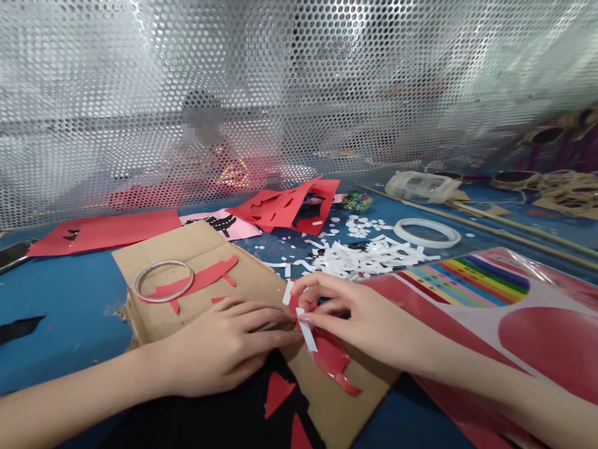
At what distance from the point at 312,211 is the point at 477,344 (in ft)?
1.104

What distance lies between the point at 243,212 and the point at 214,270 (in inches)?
8.29

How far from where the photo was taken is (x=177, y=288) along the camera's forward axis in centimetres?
24.1

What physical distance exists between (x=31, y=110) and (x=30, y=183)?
0.911 ft

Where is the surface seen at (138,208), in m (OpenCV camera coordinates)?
(-0.403, -0.054, 0.410)

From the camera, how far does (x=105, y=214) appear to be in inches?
14.86

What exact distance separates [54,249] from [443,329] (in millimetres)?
601

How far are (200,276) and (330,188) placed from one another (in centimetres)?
31.4

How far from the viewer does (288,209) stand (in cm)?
37.4

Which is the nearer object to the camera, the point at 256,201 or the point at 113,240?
the point at 113,240

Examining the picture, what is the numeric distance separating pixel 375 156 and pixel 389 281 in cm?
61.2

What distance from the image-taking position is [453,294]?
326 mm

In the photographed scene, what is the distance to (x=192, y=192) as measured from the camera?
1.606 feet

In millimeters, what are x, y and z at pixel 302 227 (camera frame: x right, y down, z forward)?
(4, 8, 419)

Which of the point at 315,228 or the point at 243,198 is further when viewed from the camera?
the point at 243,198

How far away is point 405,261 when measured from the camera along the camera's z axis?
0.374 meters

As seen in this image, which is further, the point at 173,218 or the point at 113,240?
the point at 173,218

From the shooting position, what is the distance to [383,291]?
0.302 meters

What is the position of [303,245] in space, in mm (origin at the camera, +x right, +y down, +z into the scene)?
(5, 51, 379)

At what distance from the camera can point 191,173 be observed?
1.643 feet

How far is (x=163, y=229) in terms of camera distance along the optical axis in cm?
36.3
